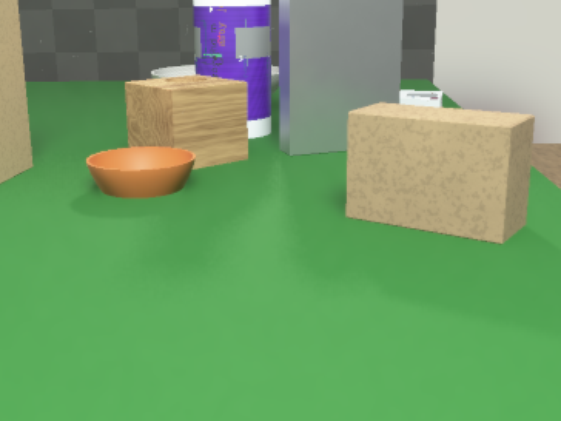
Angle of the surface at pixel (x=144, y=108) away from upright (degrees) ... 0
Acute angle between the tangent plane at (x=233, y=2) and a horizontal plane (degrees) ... 90
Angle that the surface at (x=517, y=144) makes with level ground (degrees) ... 90
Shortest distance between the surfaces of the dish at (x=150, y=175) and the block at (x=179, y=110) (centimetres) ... 1
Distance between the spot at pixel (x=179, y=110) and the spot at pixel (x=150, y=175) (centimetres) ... 8
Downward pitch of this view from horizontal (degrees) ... 16
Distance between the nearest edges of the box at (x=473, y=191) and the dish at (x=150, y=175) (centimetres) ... 11
